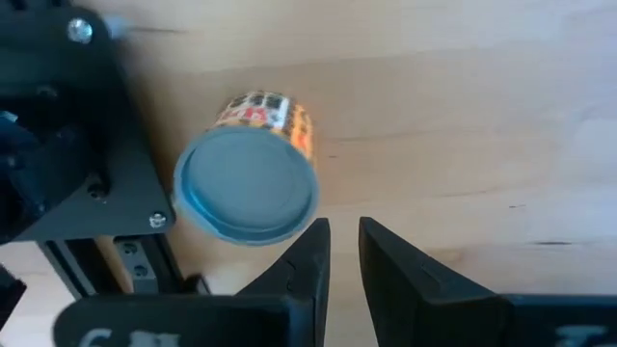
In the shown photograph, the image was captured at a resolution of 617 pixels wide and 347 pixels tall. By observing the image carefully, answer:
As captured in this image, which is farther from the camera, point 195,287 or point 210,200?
point 195,287

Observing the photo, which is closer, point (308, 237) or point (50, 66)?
point (308, 237)

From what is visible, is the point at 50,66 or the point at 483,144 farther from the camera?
the point at 483,144

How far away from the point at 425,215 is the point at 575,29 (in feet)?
0.436

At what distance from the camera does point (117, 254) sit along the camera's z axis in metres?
0.222

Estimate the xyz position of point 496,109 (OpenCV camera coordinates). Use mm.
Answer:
(110, -40, 182)

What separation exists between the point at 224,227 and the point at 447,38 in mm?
152

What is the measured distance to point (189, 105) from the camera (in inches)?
7.08

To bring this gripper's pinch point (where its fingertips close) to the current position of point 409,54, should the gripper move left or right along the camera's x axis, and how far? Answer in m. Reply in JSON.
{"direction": "right", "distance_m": 0.043}

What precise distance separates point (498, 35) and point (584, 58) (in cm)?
5.2

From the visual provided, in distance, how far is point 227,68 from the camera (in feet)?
0.557

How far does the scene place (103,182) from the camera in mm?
169

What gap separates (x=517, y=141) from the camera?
0.632 feet

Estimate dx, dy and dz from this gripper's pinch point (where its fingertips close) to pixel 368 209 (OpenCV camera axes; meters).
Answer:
(0.030, 0.004, 0.110)

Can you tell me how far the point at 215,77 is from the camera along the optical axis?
0.172m

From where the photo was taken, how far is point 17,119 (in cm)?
13.8

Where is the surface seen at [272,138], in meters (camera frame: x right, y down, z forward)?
(-0.016, -0.016, 0.132)

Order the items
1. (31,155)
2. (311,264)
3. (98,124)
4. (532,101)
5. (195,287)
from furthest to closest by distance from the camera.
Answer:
(195,287)
(532,101)
(98,124)
(31,155)
(311,264)

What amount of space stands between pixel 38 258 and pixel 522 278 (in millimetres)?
378

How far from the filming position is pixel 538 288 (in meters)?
0.263

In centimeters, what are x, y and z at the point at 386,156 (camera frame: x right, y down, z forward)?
(4.8, -1.3, 19.8)

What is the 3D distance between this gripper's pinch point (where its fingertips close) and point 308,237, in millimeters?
25

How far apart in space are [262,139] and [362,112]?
7.4cm

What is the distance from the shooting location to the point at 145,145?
0.166 meters

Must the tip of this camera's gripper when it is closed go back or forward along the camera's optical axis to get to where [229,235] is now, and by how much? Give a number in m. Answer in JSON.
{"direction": "forward", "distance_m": 0.045}

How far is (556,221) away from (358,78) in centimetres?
18.4

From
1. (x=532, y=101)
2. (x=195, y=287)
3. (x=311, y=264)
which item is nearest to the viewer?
(x=311, y=264)
